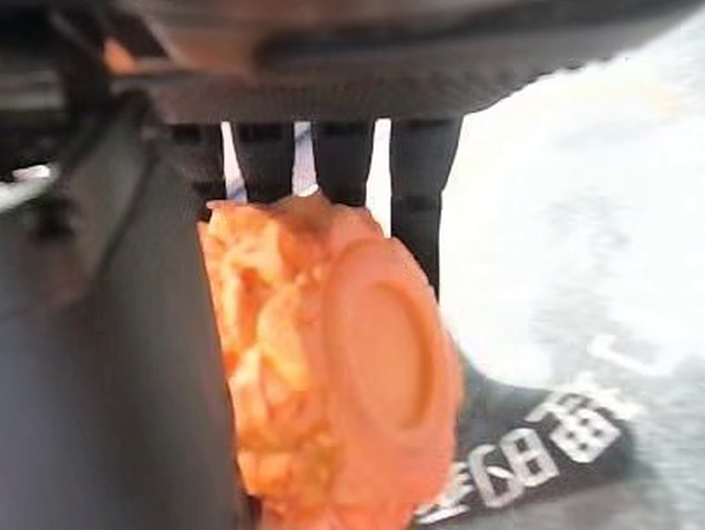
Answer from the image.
I'm trying to tell which is farther from the camera, the spot at pixel (228, 98) or the spot at pixel (447, 379). Reply in plain English. The spot at pixel (447, 379) is more distant.
I'm trying to tell which is farther from the camera, the spot at pixel (556, 37) or the spot at pixel (271, 496). Reply in plain English. The spot at pixel (271, 496) is more distant.
I'm trying to tell which is farther from the camera, the spot at pixel (273, 84) or the spot at pixel (641, 105). Reply in plain English. The spot at pixel (641, 105) is more distant.
How far away does the spot at pixel (292, 238) sit from the point where this was shot? No need to be exact. Reply in plain English. 4 inches, roughly.
Next, the distance between the spot at pixel (271, 496) and the spot at pixel (556, 37). No need to be exact. Reply in plain English. approx 3 inches
